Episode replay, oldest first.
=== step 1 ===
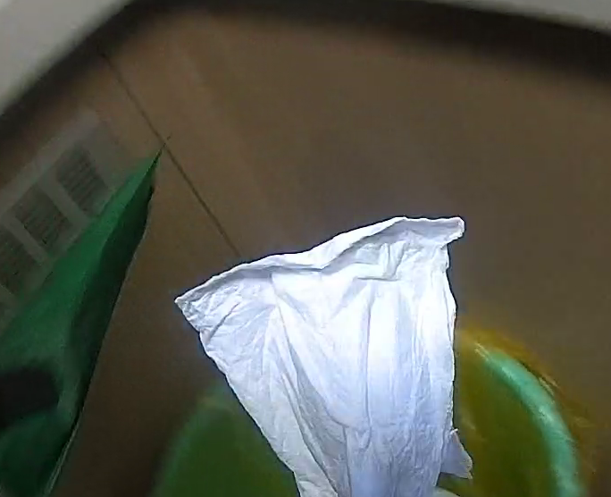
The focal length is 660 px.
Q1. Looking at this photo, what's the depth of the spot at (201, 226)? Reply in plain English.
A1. Maybe 21.3in.

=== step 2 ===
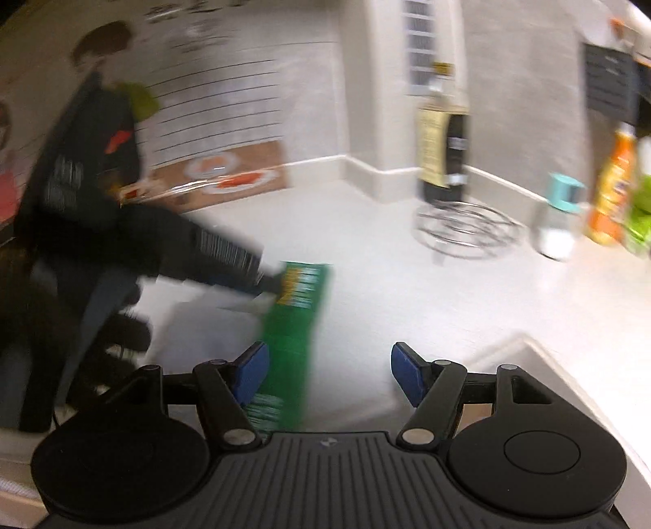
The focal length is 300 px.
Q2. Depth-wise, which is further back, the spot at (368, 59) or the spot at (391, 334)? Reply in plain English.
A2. Probably the spot at (368, 59).

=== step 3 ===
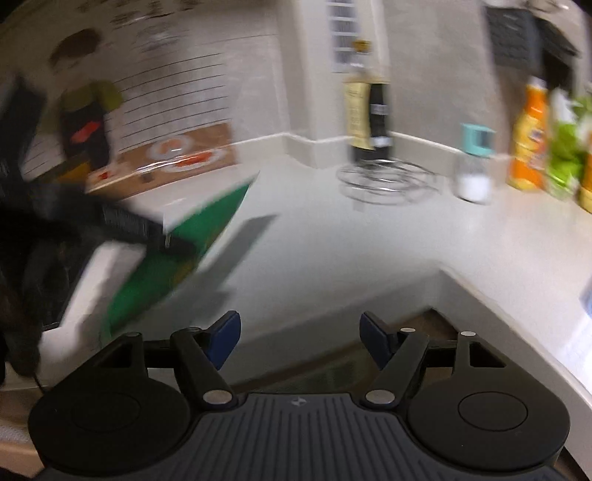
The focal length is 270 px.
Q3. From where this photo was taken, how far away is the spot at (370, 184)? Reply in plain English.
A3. About 19.2in.

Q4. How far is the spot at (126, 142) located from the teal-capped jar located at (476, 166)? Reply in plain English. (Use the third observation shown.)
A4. I'd say 29.5in.

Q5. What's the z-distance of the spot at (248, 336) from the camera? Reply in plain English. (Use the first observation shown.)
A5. Somewhere near 5.0in.

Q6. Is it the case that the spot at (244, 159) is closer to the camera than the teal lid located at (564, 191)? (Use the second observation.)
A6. No.

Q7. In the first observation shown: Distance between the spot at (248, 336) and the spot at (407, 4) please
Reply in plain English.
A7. It's about 8.5in.

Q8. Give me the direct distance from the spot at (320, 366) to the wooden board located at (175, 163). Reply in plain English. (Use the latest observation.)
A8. I get 24.4in.

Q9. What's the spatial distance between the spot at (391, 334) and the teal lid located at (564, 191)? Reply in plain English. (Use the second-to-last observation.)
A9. Roughly 12.2in in a straight line.

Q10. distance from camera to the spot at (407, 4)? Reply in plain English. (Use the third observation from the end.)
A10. 11.5in or so.

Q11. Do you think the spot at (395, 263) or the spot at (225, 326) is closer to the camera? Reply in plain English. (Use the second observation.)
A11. That's the spot at (225, 326).

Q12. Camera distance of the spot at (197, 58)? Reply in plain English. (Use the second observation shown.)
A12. 18.8in, roughly.

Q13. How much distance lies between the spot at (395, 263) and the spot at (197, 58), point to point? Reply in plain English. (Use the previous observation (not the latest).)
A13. They're about 22.9in apart.

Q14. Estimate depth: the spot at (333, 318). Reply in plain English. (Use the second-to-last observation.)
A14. The camera is 12.6in from the spot at (333, 318).

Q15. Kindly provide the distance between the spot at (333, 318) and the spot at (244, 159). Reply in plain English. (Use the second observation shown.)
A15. About 18.9in apart.

